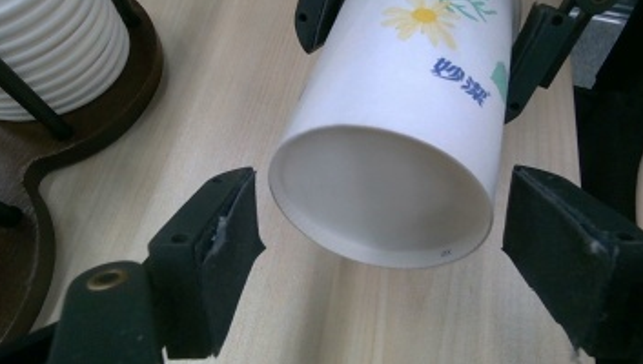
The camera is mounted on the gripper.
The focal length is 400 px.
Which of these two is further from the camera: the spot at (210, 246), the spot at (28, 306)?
the spot at (28, 306)

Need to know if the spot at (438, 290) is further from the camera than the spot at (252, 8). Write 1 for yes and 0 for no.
0

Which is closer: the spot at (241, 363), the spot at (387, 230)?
the spot at (387, 230)

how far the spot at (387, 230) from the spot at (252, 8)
0.167 m

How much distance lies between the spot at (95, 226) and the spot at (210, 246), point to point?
0.117 m

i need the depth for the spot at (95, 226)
0.166 m

